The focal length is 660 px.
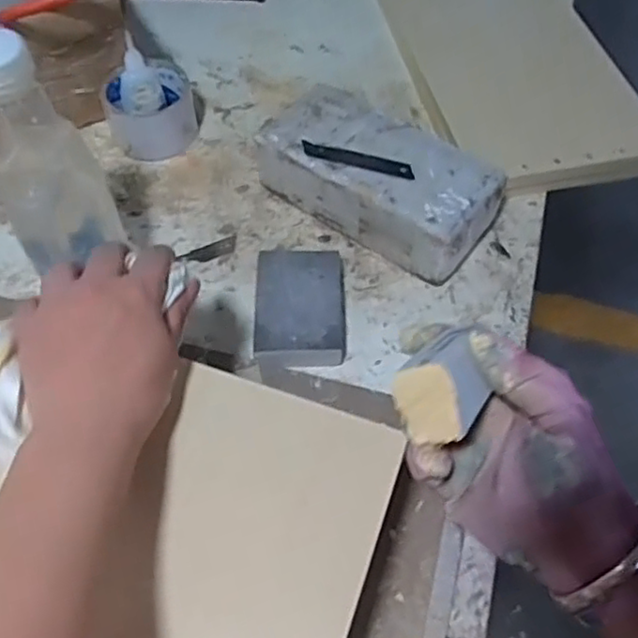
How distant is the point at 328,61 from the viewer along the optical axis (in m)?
0.766

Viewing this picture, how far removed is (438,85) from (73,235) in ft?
1.723

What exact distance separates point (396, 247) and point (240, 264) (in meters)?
0.138

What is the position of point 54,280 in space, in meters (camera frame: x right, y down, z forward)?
(-0.149, -0.022, 0.373)

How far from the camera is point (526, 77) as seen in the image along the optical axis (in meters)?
0.747

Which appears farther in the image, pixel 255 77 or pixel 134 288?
pixel 255 77

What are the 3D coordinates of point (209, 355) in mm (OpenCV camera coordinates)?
(-86, 28, 519)

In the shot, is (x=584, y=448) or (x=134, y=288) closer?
(x=584, y=448)

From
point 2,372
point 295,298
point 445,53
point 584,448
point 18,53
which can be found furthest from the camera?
point 445,53

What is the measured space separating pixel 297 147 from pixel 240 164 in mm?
103

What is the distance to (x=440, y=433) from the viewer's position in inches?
11.40

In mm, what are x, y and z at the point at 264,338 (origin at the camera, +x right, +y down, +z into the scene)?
(-43, 15, 514)

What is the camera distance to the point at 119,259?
0.387 metres

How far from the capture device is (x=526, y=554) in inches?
12.29

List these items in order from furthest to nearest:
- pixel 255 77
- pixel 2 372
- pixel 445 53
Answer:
1. pixel 445 53
2. pixel 255 77
3. pixel 2 372

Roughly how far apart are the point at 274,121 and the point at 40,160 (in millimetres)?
229

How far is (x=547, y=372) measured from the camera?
0.306 meters

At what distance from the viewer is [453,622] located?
42.5 centimetres

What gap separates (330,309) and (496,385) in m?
0.242

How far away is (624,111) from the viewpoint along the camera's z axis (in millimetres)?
654

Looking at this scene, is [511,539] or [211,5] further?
[211,5]

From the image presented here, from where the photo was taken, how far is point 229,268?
0.585 meters

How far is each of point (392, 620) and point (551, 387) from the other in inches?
7.87
